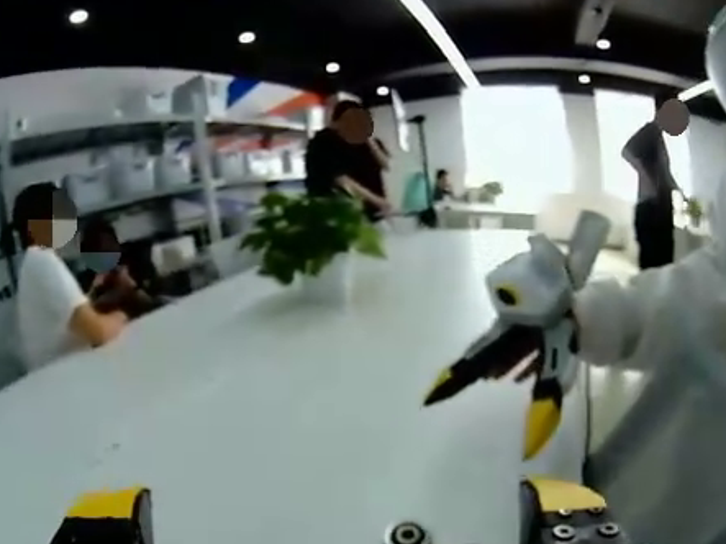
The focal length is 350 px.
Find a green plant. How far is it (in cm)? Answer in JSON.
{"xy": [300, 233], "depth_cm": 80.3}
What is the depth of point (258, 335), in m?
0.762
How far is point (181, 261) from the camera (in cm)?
240.3
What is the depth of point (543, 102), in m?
3.388
